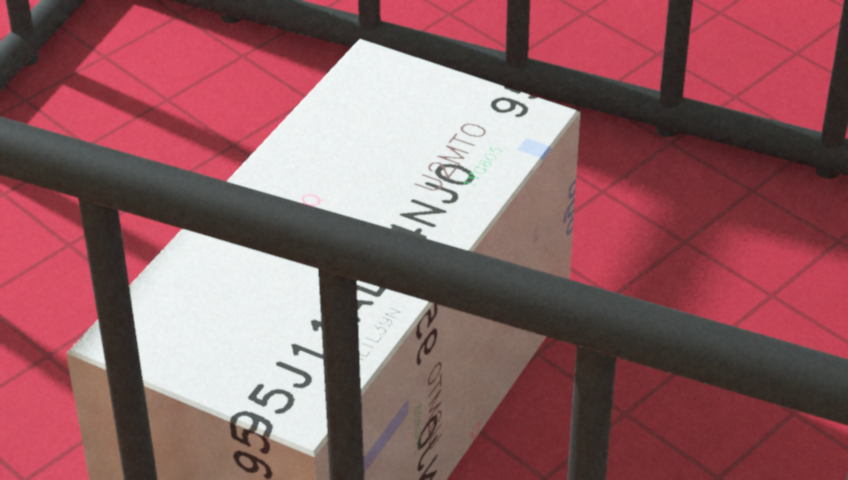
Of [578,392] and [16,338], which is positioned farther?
[16,338]

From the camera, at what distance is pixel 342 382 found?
0.375m

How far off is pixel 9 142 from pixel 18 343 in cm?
18.1

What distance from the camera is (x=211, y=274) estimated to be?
1.510 ft

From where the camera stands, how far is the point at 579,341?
339 mm

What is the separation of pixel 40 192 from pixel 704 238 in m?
0.194

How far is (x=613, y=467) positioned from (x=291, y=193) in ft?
0.358

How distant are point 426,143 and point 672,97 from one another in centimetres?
12.5

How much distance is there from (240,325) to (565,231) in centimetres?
11.2

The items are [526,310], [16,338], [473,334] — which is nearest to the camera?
[526,310]

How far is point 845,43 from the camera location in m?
0.557

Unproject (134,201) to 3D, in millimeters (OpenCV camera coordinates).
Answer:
(-52, -7, 362)

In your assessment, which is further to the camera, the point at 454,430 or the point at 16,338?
the point at 16,338

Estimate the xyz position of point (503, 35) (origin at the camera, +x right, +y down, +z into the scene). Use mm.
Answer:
(25, -66, 642)

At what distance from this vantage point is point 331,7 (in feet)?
2.145

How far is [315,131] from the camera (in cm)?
49.8

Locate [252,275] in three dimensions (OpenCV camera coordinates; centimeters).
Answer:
(-3.9, 0.8, 46.0)

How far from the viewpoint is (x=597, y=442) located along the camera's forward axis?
357mm

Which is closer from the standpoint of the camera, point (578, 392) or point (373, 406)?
point (578, 392)

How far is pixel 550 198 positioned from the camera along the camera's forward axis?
0.506m

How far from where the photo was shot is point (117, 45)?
63.9 cm

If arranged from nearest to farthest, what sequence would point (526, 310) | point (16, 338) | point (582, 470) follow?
point (526, 310)
point (582, 470)
point (16, 338)

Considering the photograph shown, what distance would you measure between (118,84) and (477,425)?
0.183 m
